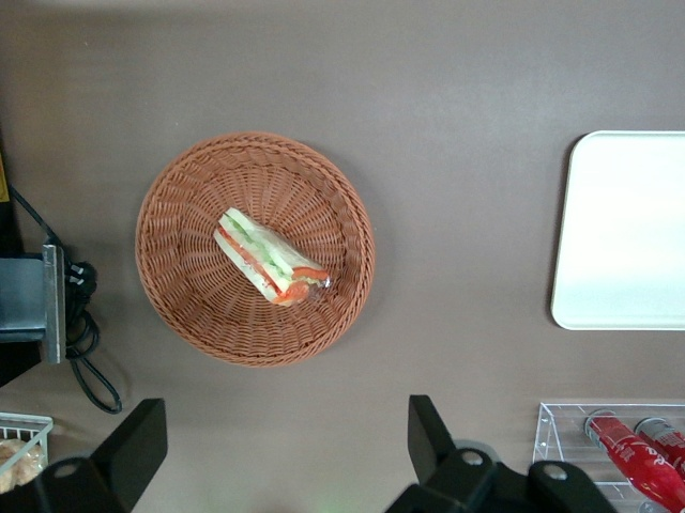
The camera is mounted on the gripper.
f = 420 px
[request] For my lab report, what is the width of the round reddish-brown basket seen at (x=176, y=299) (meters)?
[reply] 0.299 meters
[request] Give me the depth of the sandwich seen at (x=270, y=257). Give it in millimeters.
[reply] 486 millimeters
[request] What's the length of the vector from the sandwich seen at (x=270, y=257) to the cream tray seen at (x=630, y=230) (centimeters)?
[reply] 48.1 centimeters
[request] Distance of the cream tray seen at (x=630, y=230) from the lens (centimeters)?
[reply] 55.7 centimeters
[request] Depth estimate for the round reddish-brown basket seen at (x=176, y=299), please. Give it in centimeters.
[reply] 54.5 centimeters
